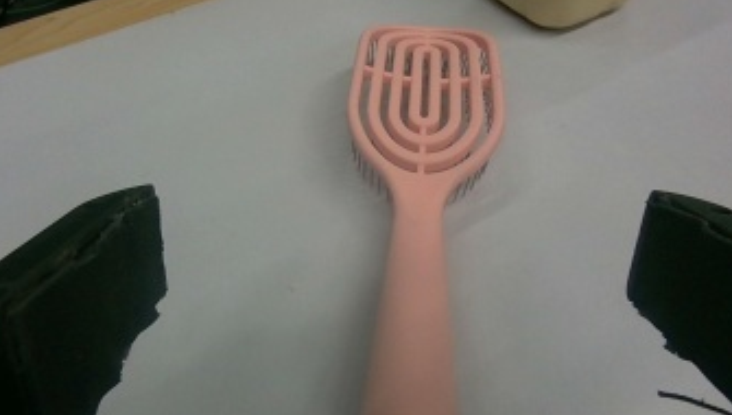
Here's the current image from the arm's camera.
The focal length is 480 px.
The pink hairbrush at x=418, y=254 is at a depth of 182 millimetres.
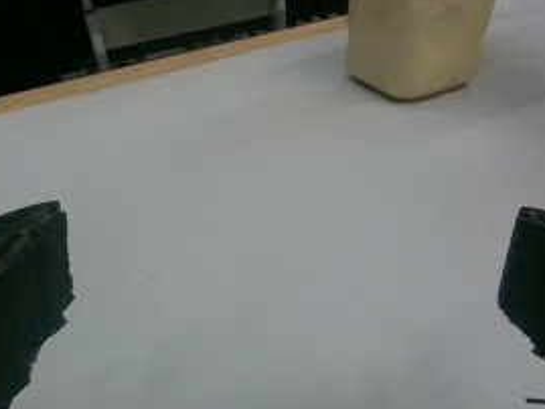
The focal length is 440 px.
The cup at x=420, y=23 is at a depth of 303 millimetres.
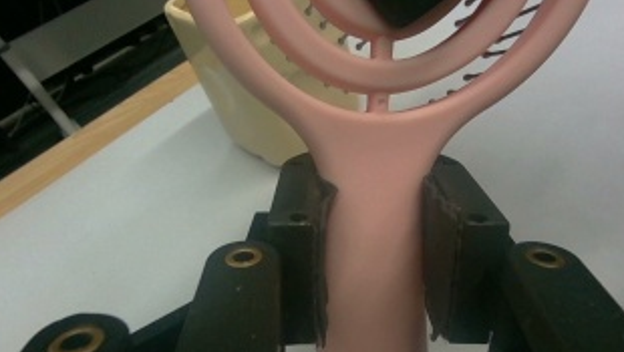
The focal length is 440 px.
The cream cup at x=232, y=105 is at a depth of 279 millimetres.
